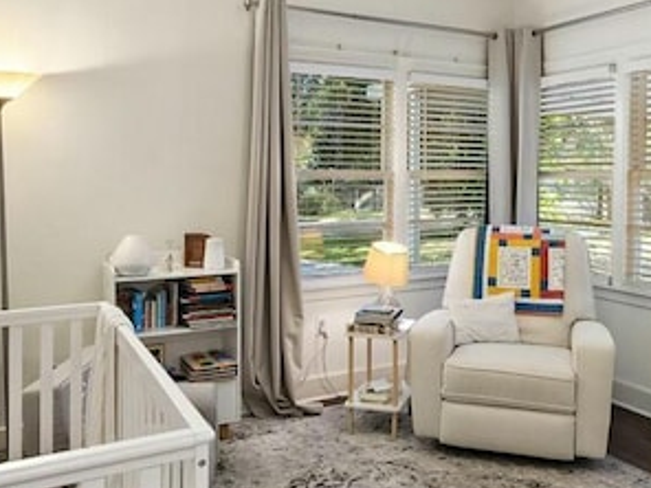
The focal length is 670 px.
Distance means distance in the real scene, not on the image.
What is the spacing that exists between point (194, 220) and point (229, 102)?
65 centimetres

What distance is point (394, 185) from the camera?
13.3 ft

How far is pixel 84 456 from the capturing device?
1.21 m

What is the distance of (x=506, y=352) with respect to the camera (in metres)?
3.02

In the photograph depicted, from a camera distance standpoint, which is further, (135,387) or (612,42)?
(612,42)

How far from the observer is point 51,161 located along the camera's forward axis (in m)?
3.22

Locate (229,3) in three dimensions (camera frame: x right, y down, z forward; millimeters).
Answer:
(-501, -1290, 3509)

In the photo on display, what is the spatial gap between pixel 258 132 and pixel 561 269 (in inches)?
67.6

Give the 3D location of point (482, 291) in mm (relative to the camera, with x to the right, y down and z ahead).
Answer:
(829, 239, 3440)

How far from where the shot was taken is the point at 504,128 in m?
4.19

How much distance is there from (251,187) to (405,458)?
1528mm

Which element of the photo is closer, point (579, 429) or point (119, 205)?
point (579, 429)

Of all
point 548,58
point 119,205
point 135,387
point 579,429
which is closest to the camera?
point 135,387

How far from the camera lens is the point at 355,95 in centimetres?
390

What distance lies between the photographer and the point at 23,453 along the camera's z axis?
8.79 ft

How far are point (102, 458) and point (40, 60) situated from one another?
247 centimetres

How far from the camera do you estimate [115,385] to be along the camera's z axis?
7.10 ft

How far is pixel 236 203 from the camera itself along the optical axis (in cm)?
361

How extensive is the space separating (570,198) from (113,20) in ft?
9.06

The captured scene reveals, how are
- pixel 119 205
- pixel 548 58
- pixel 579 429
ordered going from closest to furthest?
pixel 579 429, pixel 119 205, pixel 548 58

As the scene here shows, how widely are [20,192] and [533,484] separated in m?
2.57

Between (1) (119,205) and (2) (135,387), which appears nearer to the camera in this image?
(2) (135,387)

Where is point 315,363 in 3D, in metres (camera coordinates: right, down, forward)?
(-0.04, 0.67, 3.90)
